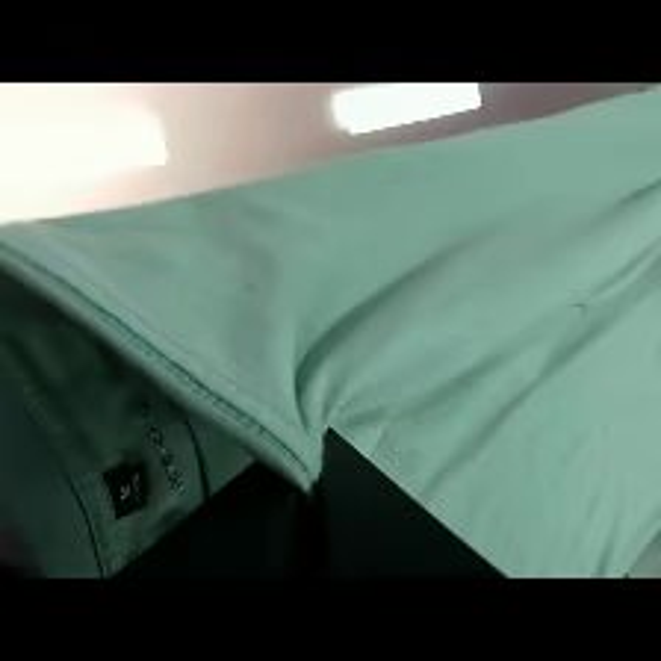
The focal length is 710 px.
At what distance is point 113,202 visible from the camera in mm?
254

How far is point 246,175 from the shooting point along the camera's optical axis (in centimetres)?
29.3

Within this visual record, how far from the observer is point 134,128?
0.260m

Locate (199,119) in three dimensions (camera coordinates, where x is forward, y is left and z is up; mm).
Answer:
(282, 43, 88)

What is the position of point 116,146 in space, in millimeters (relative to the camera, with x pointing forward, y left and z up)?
(255, 69, 71)

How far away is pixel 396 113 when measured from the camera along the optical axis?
35.3 centimetres

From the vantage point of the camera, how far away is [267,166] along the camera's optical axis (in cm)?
30.0

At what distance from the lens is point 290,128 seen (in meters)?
0.310

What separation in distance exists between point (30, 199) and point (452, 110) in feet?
0.772

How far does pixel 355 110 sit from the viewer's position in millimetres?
335

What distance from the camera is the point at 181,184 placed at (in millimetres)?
273

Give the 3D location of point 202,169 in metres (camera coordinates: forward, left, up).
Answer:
(0.280, 0.042, 0.068)

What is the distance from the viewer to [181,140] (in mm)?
274
